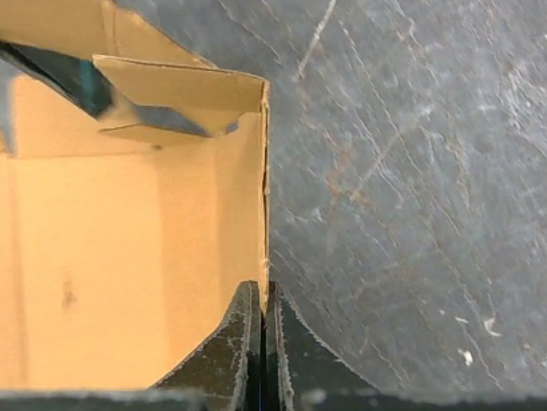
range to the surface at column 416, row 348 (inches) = 12.6
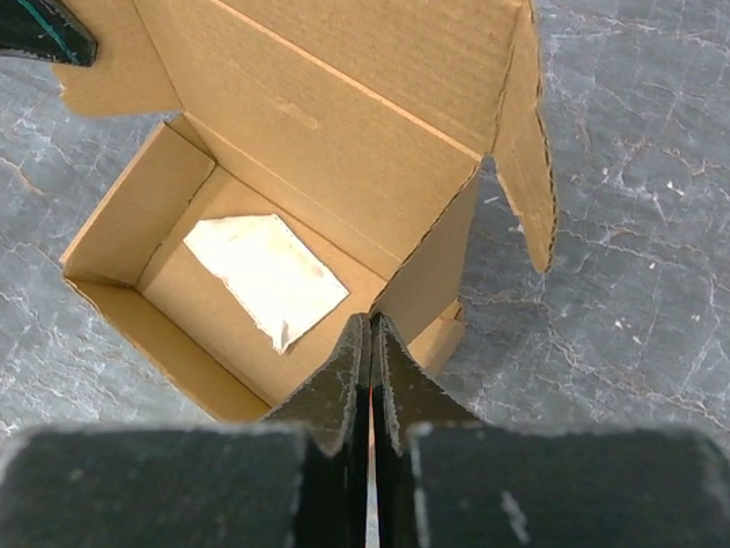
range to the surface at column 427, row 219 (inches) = 7.9
